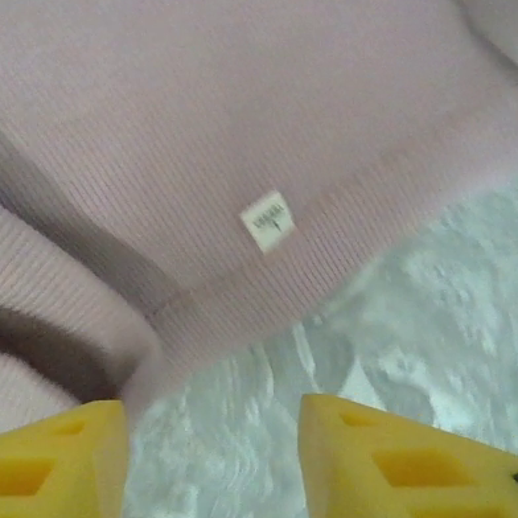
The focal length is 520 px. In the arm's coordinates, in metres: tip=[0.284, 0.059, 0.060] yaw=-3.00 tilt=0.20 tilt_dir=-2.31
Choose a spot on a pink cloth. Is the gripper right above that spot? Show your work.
Pink cloth: pixel (35, 146)
Going straight down, the gripper lands at: (183, 303)
Offset right in the picture ≈ -0.033 m
Offset up in the picture ≈ 0.044 m
Picture right, in the arm's axes = (cos(yaw), sin(yaw)) = (cos(-3.00), sin(-3.00)) = (-0.990, -0.141)
Picture up, in the arm's axes = (-sin(yaw), cos(yaw)) = (0.141, -0.990)
Move = offset right × picture right + offset up × picture up = -0.033 × (-0.990, -0.141) + 0.044 × (0.141, -0.990) = (0.039, -0.039) m
New position = tip + move = (0.284, 0.059) + (0.039, -0.039) = (0.323, 0.020) m
Length of the move = √(0.039² + (-0.039)²) = 0.055 m
Lined up (within 0.02 m)? 0.055 ≥ 0.02, so no
